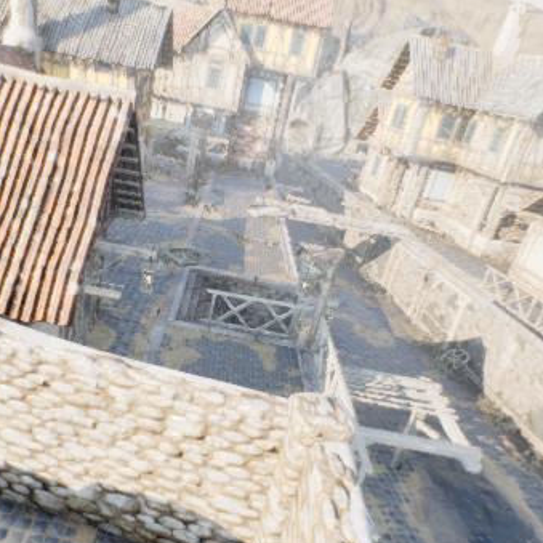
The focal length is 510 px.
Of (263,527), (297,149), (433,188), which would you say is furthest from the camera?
(297,149)

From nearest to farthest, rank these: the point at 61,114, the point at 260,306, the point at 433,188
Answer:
the point at 61,114, the point at 260,306, the point at 433,188

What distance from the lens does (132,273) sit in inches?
661

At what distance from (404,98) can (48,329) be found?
2785 centimetres

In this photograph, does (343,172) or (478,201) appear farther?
(343,172)

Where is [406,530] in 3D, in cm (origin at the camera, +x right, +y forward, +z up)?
(348, 1355, -686)

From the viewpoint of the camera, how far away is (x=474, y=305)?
23.2m

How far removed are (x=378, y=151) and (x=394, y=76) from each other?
16.2 feet

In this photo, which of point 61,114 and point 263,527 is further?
point 61,114

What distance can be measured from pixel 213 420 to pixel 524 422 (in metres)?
16.8

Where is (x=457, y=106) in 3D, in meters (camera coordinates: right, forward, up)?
(9.84, 29.97, 8.83)

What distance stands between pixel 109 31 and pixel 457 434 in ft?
77.5

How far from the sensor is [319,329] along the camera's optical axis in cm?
1400

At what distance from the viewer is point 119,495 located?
7.17 meters

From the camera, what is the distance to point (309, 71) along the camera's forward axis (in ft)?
118

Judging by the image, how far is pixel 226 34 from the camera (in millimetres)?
34540

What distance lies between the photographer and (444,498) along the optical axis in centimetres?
1512

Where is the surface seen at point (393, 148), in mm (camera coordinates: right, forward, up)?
(7028, 32270, 7233)

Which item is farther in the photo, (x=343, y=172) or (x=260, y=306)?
(x=343, y=172)

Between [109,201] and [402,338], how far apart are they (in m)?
17.6

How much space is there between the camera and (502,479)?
656 inches

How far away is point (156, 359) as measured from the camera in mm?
12265

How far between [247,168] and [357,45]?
43.9 m
